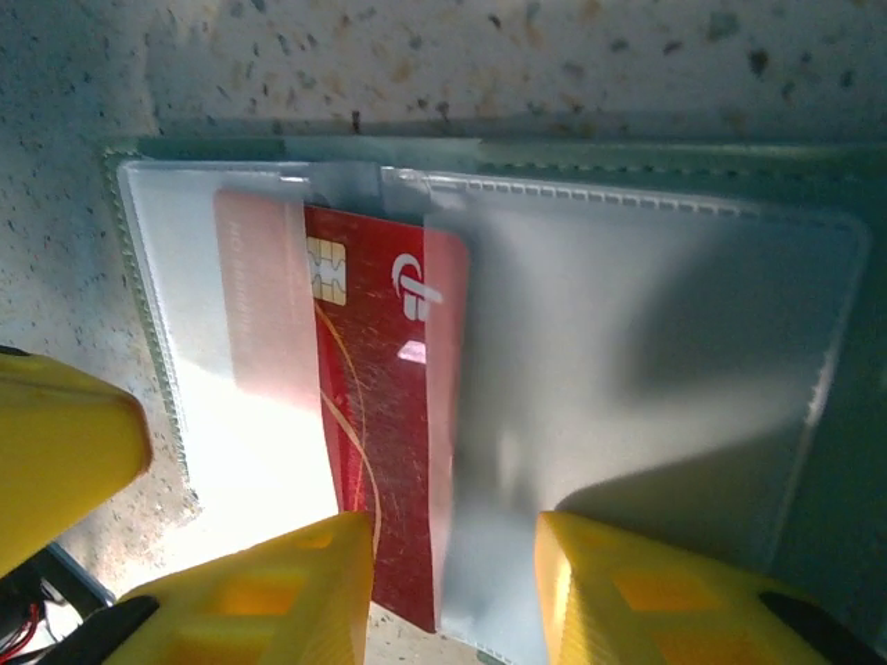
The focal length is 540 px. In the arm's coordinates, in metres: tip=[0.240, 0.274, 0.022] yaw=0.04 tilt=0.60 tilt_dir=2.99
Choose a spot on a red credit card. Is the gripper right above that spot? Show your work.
Red credit card: pixel (390, 280)
Going straight down, the gripper lands at: (474, 517)
Offset right in the image ≈ -0.013 m
Offset up in the image ≈ 0.044 m
Image right, in the arm's axes = (cos(yaw), sin(yaw)) = (cos(0.04), sin(0.04)) = (0.999, 0.040)
Image up, in the arm's axes = (-sin(yaw), cos(yaw)) = (-0.040, 0.999)
Move = offset right · image right + offset up · image up = -0.013 · (0.999, 0.040) + 0.044 · (-0.040, 0.999) = (-0.015, 0.043) m
Target = tip + move = (0.240, 0.274) + (-0.015, 0.043) = (0.225, 0.317) m
Length of the move = √((-0.015)² + 0.043²) = 0.046 m
Lined up (within 0.02 m)? 0.046 ≥ 0.02, so no
